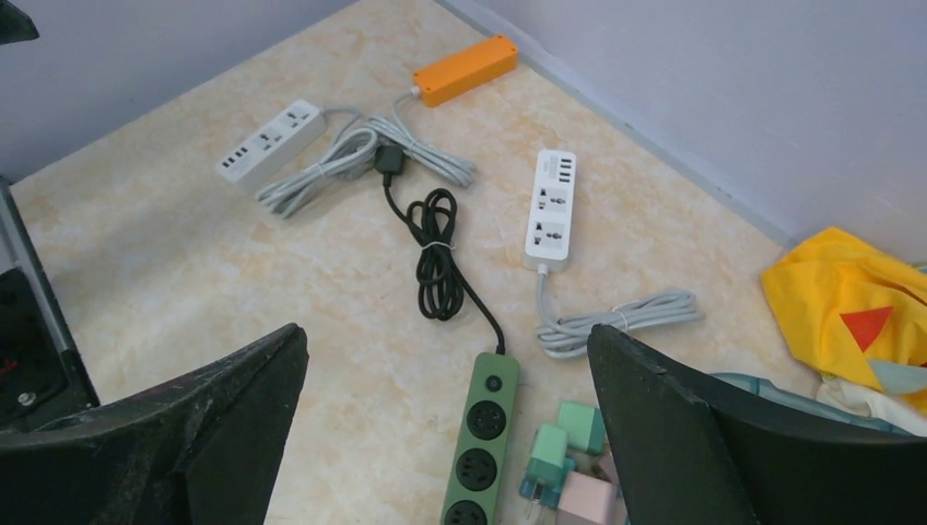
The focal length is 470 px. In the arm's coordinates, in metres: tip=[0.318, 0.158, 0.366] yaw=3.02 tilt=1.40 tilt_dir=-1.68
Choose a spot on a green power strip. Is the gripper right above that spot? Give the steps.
Green power strip: pixel (471, 497)
Going straight down, the gripper lands at: (471, 468)
Error right in the image ≈ 0.001 m
Error up in the image ≈ -0.024 m
Image right, in the arm's axes = (cos(yaw), sin(yaw)) = (cos(3.02), sin(3.02)) = (-0.993, 0.121)
Image up, in the arm's axes = (-sin(yaw), cos(yaw)) = (-0.121, -0.993)
Move = error right · image right + error up · image up = 0.001 · (-0.993, 0.121) + (-0.024) · (-0.121, -0.993) = (0.002, 0.024) m
New position = tip + move = (0.318, 0.158) + (0.002, 0.024) = (0.320, 0.182) m
Distance to move = √(0.002² + 0.024²) = 0.024 m
Lined up (within 0.02 m)? 0.024 ≥ 0.02, so no
